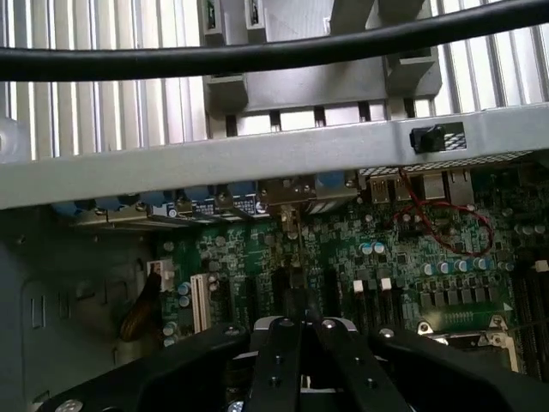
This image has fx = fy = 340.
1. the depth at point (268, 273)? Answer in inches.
10.5 inches
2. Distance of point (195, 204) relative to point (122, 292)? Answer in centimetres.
10.8 centimetres
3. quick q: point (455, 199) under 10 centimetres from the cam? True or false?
false
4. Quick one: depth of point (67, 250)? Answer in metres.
0.172 metres
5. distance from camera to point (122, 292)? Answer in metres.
0.229 metres
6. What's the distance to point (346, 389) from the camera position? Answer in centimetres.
7.6 centimetres
